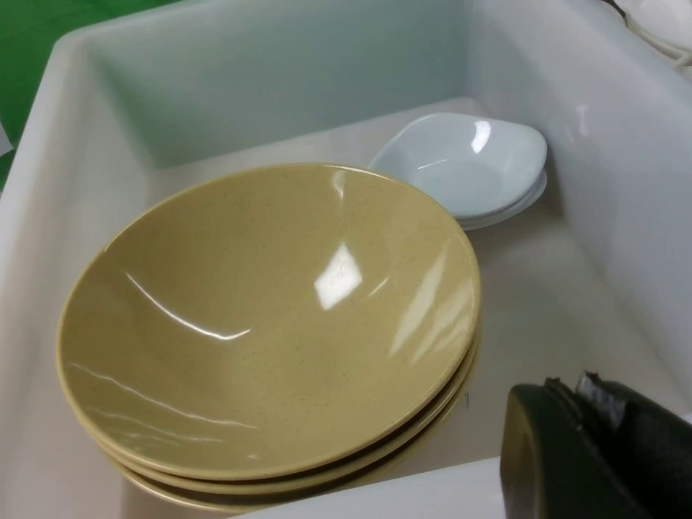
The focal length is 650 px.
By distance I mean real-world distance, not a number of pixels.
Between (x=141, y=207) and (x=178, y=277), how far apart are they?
0.702 ft

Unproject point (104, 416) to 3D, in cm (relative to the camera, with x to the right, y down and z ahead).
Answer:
(-11.5, 7.5, 30.5)

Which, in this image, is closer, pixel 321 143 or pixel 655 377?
pixel 655 377

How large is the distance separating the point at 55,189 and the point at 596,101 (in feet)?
1.171

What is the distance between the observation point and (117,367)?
34.6cm

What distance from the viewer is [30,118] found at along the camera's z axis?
46.9 centimetres

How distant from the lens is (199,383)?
1.254 ft

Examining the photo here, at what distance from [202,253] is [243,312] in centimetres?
4.6

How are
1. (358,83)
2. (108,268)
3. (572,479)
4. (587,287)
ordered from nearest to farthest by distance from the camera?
(572,479), (108,268), (587,287), (358,83)

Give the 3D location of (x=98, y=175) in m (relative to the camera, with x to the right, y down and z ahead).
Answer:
(-0.197, -0.067, 0.511)

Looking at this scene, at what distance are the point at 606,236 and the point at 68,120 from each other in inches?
15.59

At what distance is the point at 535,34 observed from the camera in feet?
1.614

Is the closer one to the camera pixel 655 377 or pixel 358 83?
pixel 655 377

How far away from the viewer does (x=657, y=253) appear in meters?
0.390

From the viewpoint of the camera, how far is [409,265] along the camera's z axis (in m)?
0.382

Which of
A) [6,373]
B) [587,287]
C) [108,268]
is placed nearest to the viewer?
[6,373]

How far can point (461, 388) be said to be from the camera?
31.1cm

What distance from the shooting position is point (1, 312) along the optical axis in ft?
1.063

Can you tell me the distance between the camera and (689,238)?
357mm

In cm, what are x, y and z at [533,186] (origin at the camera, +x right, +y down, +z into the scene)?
(13.5, -5.3, 47.8)

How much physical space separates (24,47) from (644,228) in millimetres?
553

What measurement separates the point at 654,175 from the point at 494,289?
5.21 inches
